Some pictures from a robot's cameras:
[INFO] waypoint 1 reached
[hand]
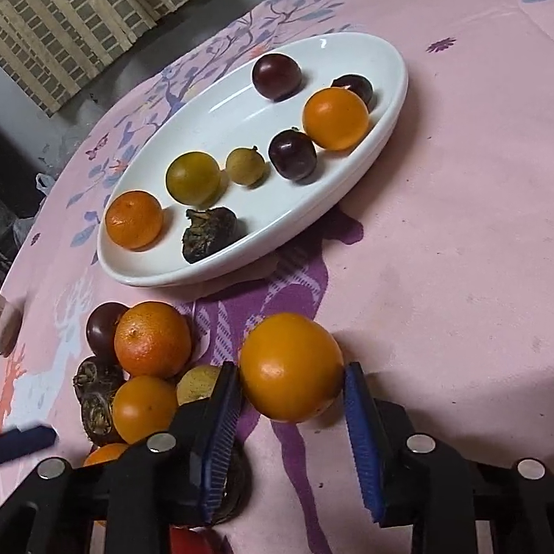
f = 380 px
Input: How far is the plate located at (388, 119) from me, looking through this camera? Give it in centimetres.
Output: 16.3
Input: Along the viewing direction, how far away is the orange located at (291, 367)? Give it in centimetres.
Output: 11.2
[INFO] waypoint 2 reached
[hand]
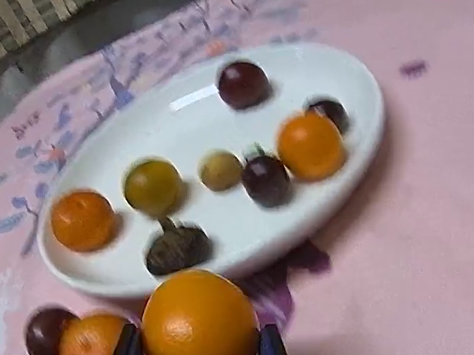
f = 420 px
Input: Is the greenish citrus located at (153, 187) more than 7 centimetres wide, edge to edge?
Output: no
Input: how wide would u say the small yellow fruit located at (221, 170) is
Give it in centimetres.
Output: 2.7
